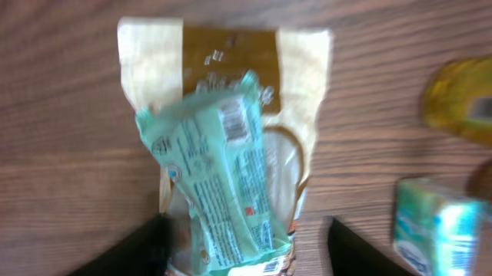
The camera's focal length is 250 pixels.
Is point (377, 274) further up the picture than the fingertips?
No.
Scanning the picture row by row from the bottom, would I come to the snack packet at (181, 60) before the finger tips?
No.
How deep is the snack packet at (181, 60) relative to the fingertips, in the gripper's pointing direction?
11.4 cm forward.
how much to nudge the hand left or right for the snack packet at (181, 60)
Just about 4.6 cm to the left.
